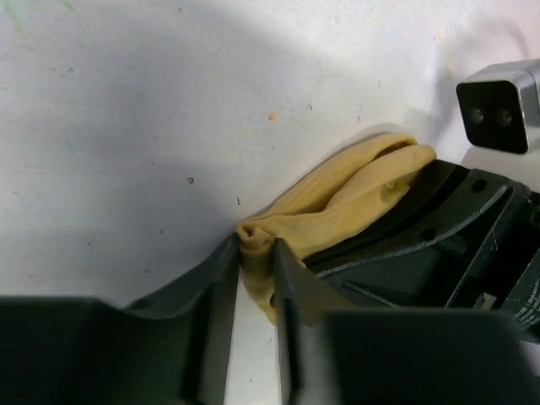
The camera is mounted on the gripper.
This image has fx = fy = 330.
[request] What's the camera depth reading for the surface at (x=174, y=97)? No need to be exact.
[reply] about 0.11 m
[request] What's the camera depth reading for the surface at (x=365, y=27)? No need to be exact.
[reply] about 0.15 m
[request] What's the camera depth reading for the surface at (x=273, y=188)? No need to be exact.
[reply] about 0.16 m
